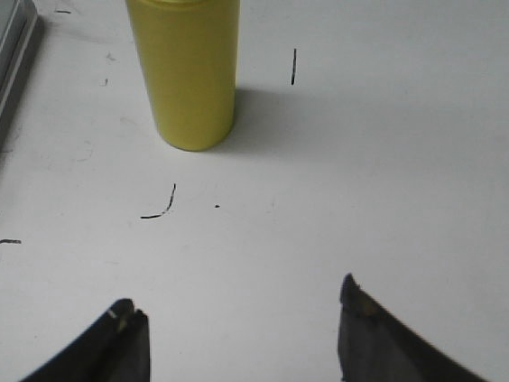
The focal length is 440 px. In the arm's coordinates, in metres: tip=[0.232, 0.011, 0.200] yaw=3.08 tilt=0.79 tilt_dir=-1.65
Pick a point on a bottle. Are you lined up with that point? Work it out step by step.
Bottle: pixel (183, 68)
Where the gripper would land, going straight down: (239, 379)
Offset right in the image ~ -0.030 m
Offset up in the image ~ 0.162 m
Image right, in the arm's axes = (cos(yaw), sin(yaw)) = (cos(3.08), sin(3.08)) = (-0.998, 0.062)
Image up, in the arm's axes = (-sin(yaw), cos(yaw)) = (-0.062, -0.998)
Move = offset right * image right + offset up * image up = -0.030 * (-0.998, 0.062) + 0.162 * (-0.062, -0.998) = (0.020, -0.164) m
Target = tip + move = (0.232, 0.011) + (0.020, -0.164) = (0.252, -0.153) m
Length of the move = sqrt(0.020**2 + (-0.164)**2) = 0.165 m
Lined up (within 0.02 m)? 0.165 >= 0.02, so no
